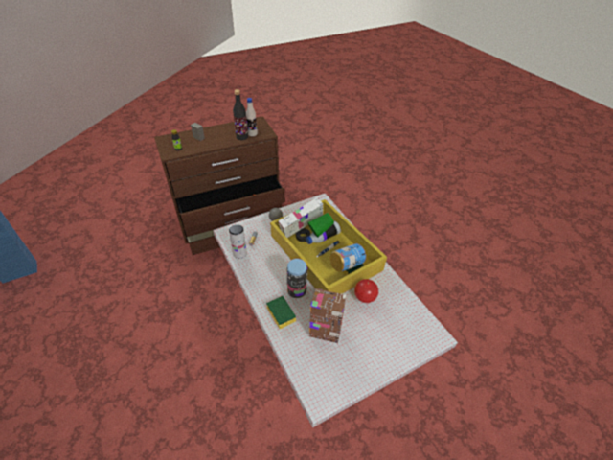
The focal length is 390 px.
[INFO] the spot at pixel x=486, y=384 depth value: 2.03 m.
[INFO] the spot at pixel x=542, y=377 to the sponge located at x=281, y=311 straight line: 1.65 m.
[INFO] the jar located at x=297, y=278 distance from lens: 1.25 m.
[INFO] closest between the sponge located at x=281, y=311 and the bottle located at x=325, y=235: The sponge.
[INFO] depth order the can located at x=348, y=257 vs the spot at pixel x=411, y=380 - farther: The spot at pixel x=411, y=380.
